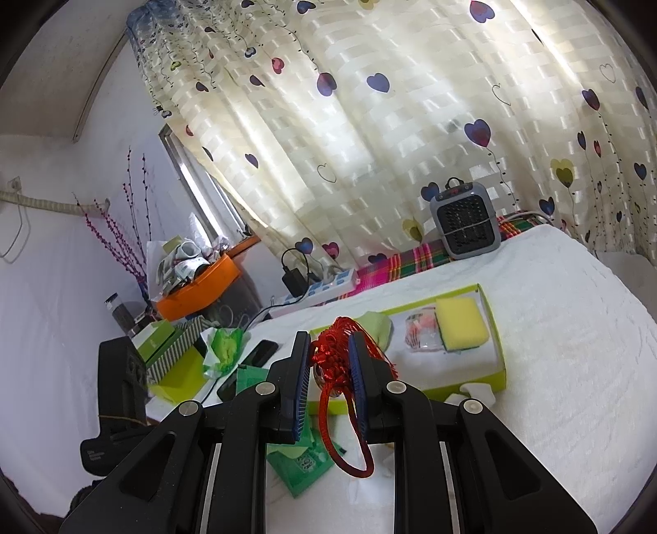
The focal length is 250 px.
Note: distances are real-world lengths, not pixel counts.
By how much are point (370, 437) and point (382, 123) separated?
0.549 meters

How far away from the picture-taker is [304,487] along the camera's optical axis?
0.191 metres

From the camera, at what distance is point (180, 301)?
2.004ft

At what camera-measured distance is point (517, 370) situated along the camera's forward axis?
7.34 inches

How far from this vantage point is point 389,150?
19.18 inches

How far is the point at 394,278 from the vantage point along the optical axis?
527mm

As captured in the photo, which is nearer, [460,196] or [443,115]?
[460,196]

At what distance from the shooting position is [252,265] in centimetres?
77.8

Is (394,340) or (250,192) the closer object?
(394,340)

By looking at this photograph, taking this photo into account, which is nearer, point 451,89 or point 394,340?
point 394,340

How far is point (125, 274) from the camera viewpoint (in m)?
0.906

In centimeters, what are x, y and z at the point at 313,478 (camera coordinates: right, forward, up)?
(-1.4, 19.8, -20.9)

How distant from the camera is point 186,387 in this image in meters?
0.486

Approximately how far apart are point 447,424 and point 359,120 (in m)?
0.580

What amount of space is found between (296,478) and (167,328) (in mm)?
480

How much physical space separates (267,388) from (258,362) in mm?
407

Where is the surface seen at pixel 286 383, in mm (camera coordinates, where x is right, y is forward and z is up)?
(-14, 81, -37)

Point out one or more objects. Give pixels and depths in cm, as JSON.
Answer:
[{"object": "red knotted tassel ornament", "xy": [332, 357], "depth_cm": 10.8}]
